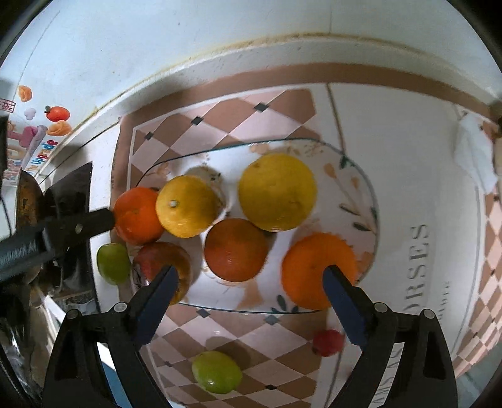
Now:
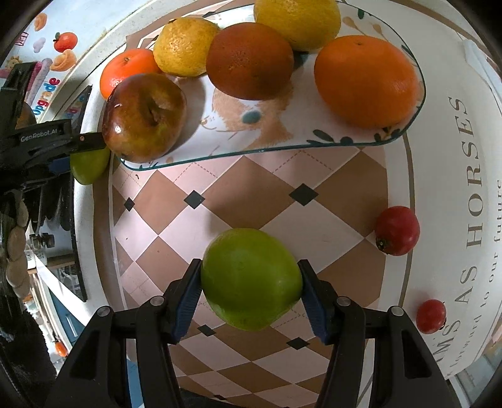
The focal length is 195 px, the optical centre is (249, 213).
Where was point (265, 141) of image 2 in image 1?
[246, 303]
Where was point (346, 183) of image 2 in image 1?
[298, 317]
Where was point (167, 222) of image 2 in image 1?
[184, 322]
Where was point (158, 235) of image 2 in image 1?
[178, 328]
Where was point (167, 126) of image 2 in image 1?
[182, 290]
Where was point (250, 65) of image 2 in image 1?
[235, 275]
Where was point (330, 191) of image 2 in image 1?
[287, 321]
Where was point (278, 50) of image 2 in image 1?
[254, 262]
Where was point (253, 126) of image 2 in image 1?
[239, 283]
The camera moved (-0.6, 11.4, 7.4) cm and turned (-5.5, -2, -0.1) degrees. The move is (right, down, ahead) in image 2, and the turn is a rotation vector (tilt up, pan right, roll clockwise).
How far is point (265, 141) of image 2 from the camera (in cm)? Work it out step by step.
Same point in image 1: (246, 303)
Lens distortion: too large to triangulate
Estimated depth ≈ 10.9 cm
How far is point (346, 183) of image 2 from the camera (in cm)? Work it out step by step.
Same point in image 1: (298, 317)
Lens distortion: too large to triangulate
Estimated depth ≈ 11.8 cm
